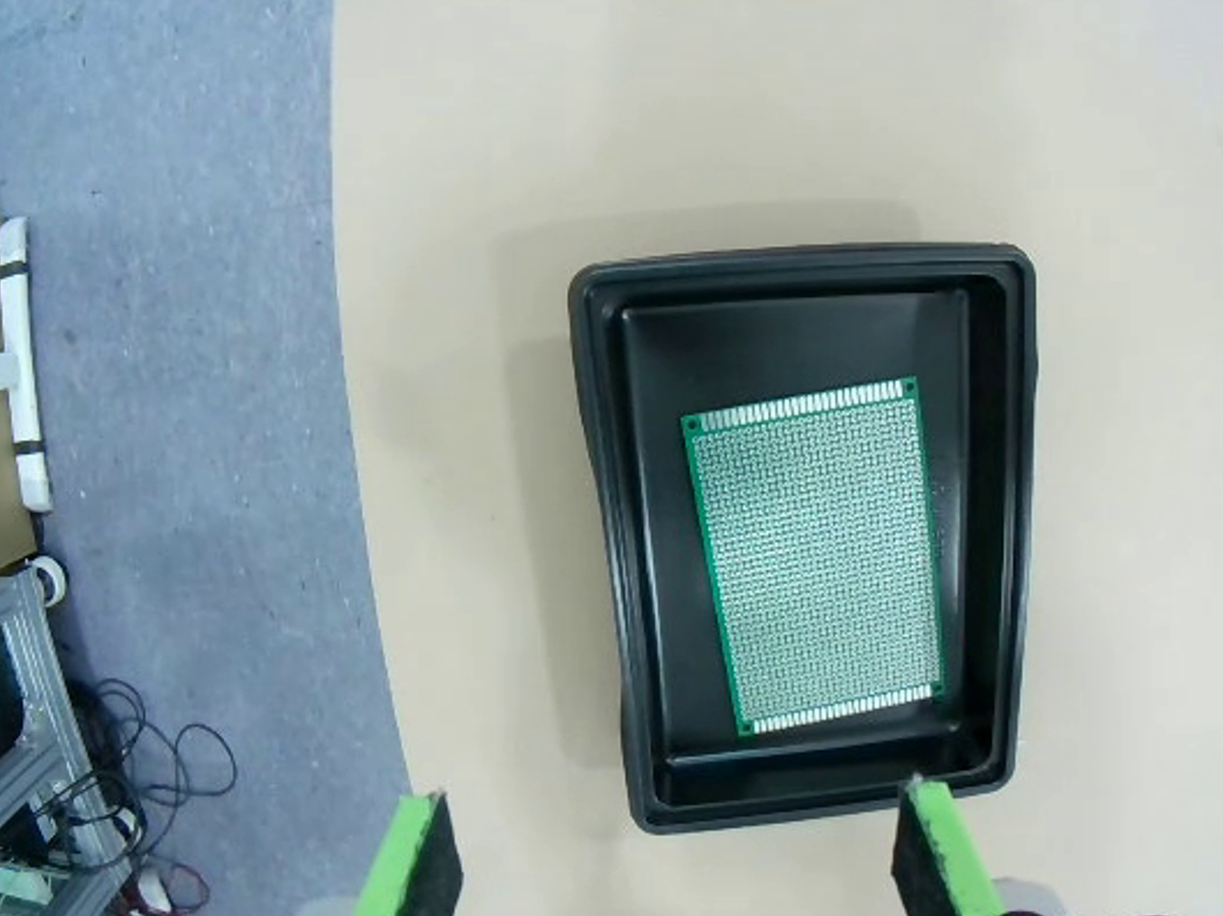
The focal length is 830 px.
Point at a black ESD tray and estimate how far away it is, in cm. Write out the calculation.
Pixel: (684, 333)
Edges: (607, 550), (1028, 512)
Size in pixels = sqrt((1028 - 607)^2 + (550 - 512)^2) = 423 px
True size ≈ 13.3 cm
Depth = focal length * true size / size in pixels = 830 * 13.3 / 423 = 26.1 cm
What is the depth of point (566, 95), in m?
0.236
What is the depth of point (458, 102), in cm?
23.4
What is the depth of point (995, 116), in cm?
24.2
